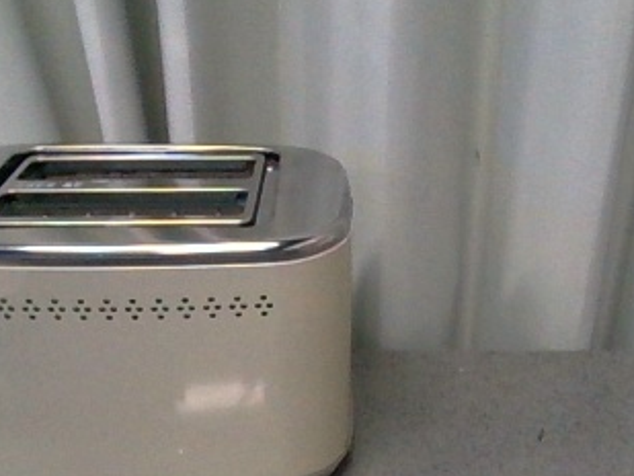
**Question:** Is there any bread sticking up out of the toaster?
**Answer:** No, none is visible

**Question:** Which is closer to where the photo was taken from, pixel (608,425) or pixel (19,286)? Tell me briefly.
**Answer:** Between pixel (608,425) and pixel (19,286), the lens is nearest to pixel (19,286).

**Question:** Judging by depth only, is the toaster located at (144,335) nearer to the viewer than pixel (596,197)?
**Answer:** yes

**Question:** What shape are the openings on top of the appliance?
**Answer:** Long, narrow rectangles

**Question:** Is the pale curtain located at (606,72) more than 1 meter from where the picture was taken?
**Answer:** no

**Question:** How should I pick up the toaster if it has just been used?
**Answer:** Let it cool, unplug it, then hold it by the sides

